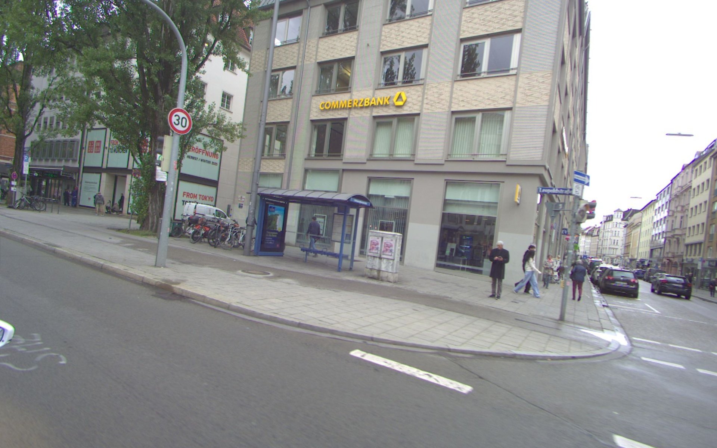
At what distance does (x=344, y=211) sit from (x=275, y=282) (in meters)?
5.38

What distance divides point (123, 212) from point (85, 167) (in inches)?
358

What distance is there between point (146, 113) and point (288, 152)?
307 inches

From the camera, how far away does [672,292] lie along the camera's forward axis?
25050mm

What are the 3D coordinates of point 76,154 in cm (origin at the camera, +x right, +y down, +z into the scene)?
(-2863, -778, 3716)

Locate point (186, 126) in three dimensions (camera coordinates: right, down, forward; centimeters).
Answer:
(-425, -252, 902)

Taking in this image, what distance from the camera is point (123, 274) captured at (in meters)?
7.86

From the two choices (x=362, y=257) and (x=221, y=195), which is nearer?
(x=362, y=257)

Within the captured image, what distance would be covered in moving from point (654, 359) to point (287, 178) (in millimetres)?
19391

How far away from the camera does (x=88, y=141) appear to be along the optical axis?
3612cm

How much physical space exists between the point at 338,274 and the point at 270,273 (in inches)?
104

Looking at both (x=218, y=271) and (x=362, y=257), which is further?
(x=362, y=257)

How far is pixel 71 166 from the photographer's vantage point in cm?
3797

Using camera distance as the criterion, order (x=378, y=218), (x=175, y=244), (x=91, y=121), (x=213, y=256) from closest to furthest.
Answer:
(x=213, y=256), (x=175, y=244), (x=91, y=121), (x=378, y=218)

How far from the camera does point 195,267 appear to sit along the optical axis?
32.2ft

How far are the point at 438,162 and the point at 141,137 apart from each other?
47.3ft

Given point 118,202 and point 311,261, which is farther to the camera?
point 118,202

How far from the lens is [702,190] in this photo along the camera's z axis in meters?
49.8

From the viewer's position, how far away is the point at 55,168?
36.4m

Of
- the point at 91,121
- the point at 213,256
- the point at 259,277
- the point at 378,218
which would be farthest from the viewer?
the point at 378,218

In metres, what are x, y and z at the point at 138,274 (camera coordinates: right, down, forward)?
(-4.59, 0.82, 7.62)

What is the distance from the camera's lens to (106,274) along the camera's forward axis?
315 inches

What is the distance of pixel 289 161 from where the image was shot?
73.8 ft
